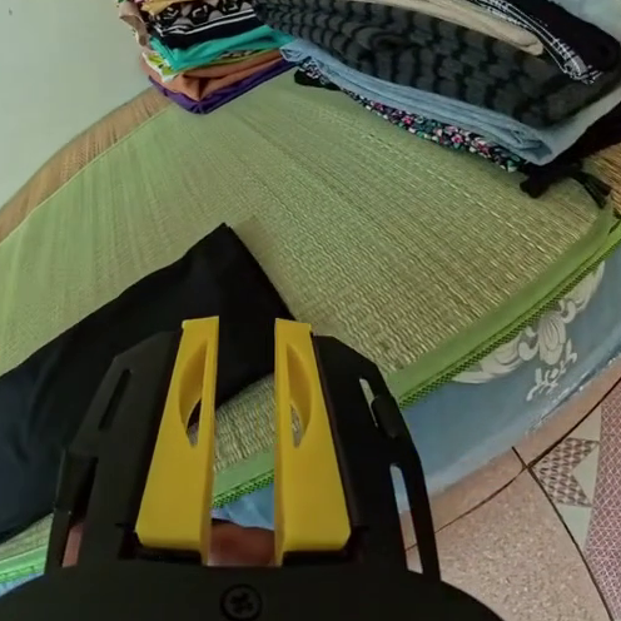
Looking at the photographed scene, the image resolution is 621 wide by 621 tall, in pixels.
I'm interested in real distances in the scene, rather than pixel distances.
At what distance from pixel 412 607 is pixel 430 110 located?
0.499 metres

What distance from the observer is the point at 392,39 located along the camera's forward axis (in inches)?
14.31

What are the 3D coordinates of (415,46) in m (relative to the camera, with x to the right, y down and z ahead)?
(0.138, -0.313, 0.354)

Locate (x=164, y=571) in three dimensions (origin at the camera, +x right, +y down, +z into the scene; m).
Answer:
(-0.022, 0.042, 0.043)

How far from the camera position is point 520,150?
330 mm

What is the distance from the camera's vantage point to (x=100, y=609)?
0.035 meters

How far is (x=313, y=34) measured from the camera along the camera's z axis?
460 millimetres

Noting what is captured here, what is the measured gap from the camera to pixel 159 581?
1.63 inches

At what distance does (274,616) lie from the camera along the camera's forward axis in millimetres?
40

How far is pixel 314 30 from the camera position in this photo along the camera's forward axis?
1.490 feet

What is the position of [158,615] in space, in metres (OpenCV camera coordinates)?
(-0.021, 0.046, 0.037)

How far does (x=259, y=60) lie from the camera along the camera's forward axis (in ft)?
2.429

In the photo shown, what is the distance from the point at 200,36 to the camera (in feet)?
2.089
